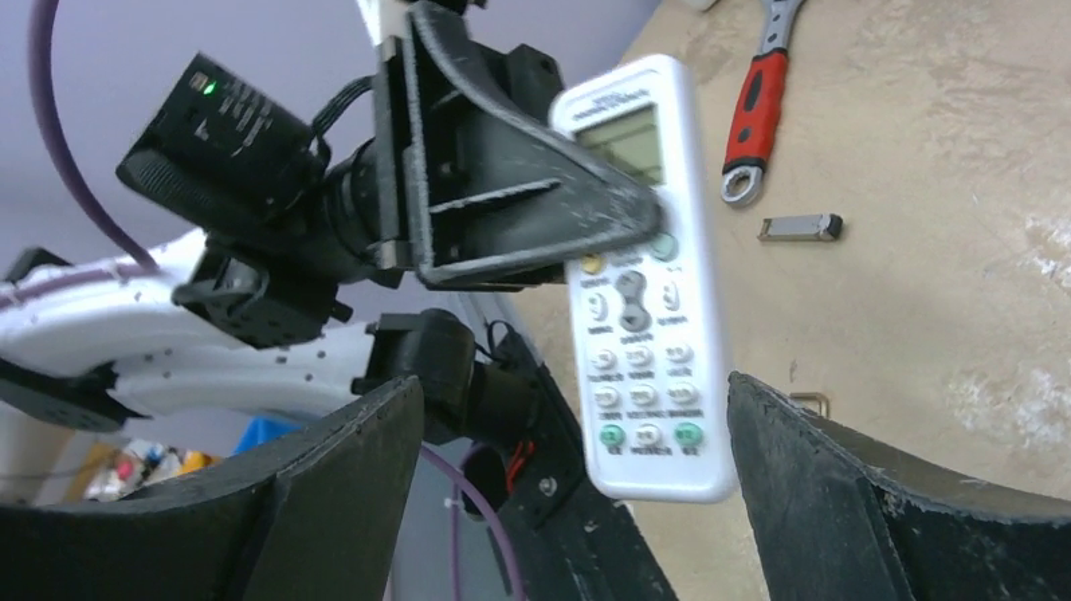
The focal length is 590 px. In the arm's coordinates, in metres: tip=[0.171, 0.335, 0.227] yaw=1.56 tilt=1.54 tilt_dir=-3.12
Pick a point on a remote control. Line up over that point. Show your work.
Remote control: at (650, 340)
Spot straight below the gripper: (656, 429)
Gap right in the image ≈ 0.009 m
Gap up in the image ≈ 0.021 m
Image right, in the arm's axes = (cos(yaw), sin(yaw)) = (cos(1.56), sin(1.56)) = (0.011, 1.000)
Image up, in the arm's axes = (-sin(yaw), cos(yaw)) = (-1.000, 0.011)
Move = gap right * image right + gap up * image up = 0.009 * (0.011, 1.000) + 0.021 * (-1.000, 0.011) = (-0.021, 0.009) m
New position = tip + move = (0.171, 0.335) + (-0.021, 0.009) = (0.150, 0.344) m
Length of the move = sqrt((-0.021)^2 + 0.009^2) = 0.023 m
Lined up before moving (within 0.02 m)? 0.023 >= 0.02, so no
